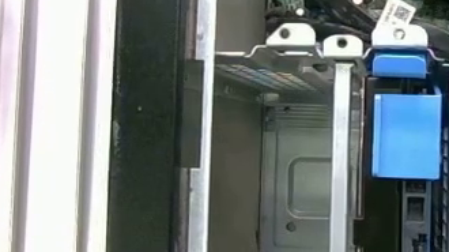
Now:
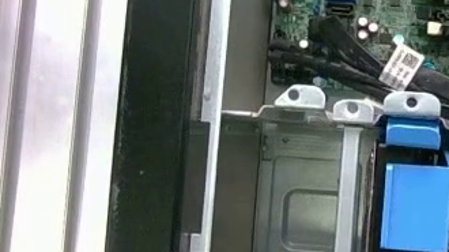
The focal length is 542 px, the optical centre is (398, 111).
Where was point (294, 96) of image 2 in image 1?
[285, 34]
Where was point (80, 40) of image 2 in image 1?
[84, 23]
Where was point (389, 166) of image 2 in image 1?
[378, 96]
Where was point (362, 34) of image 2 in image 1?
[357, 0]
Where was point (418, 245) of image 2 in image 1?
[410, 173]
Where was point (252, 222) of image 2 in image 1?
[258, 191]
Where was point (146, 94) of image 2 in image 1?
[141, 34]
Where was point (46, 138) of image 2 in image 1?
[55, 120]
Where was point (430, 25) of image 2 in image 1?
out of view
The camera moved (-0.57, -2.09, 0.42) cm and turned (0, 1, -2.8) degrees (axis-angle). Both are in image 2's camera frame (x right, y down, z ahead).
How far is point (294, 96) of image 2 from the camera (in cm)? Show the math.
Match in image 1: (285, 34)
Lens distortion: small
Corrected for the turn = (285, 34) rotated by (0, -1, 2.8) degrees = (279, 28)
Disparity in y = 28 − 96 = -68 px
Pixels from centre = 28 − 111 = -83 px
Depth = (focal length × move down − pixels from centre × move ahead) ÷ disparity = (542 × (-2.09) − (-83) × 0.42) ÷ (-68) = (-1132.78 − (-34.86)) ÷ (-68) = -1097.92 ÷ (-68) = 16.1 cm
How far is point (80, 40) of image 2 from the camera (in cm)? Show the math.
Match in image 1: (84, 23)
Lens distortion: small
Corrected for the turn = (84, 23) rotated by (0, -1, 2.8) degrees = (76, 6)
Disparity in y = 6 − 40 = -34 px
Pixels from centre = 6 − 111 = -105 px
Depth = (focal length × move down − pixels from centre × move ahead) ÷ disparity = (542 × (-2.09) − (-105) × 0.42) ÷ (-34) = (-1132.78 − (-44.1)) ÷ (-34) = -1088.68 ÷ (-34) = 32.0 cm
